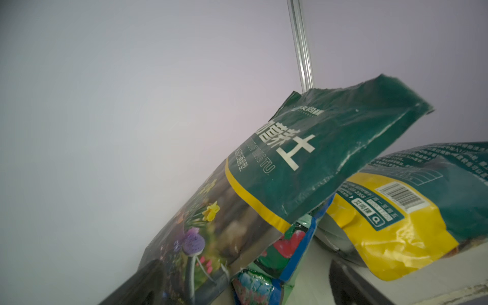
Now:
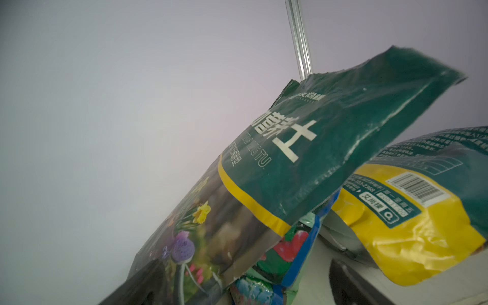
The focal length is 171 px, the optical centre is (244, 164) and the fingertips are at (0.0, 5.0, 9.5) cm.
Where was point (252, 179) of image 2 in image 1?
[258, 183]
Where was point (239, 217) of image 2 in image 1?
[245, 216]
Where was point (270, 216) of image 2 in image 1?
[273, 216]
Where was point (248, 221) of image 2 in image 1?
[254, 220]
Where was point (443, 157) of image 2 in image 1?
[426, 170]
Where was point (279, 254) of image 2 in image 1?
[279, 251]
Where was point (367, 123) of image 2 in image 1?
[357, 141]
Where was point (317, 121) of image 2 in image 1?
[315, 136]
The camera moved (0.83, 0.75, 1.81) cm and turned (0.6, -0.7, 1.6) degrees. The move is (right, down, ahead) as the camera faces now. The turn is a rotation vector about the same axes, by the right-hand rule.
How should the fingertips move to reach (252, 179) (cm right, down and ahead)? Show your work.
Same point in image 1: (258, 183)
Lens distortion: small
Without the rotation = (258, 183) rotated by (-0.6, 0.7, -1.6) degrees = (261, 184)
Disparity in x = 261 − 252 = 9 px, too small to triangulate
Depth ≈ 12.8 cm
Right of the camera = (x − centre x) × depth ÷ focal length = (252 − 244) × 12.8 ÷ 171 = 0.6 cm
Down from the camera = (y − centre y) × depth ÷ focal length = (179 − 164) × 12.8 ÷ 171 = 1.1 cm
From the fingertips = (right, down, depth) − fingertips = (0.6, 1.1, 12.8) − (0.0, 5.0, 9.5) = (0.6, -3.9, 3.3) cm
Between the fingers? no
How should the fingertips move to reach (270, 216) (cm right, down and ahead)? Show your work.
Same point in image 1: (273, 216)
Lens distortion: small
Without the rotation = (273, 216) rotated by (-0.6, 0.7, -1.6) degrees = (277, 217)
Disparity in x = 277 − 270 = 7 px, too small to triangulate
Depth ≈ 10.7 cm
Right of the camera ≈ 1.6 cm
Down from the camera ≈ 3.1 cm
From the fingertips = (right, down, depth) − fingertips = (1.6, 3.1, 10.7) − (0.0, 5.0, 9.5) = (1.6, -1.9, 1.2) cm
Between the fingers? no
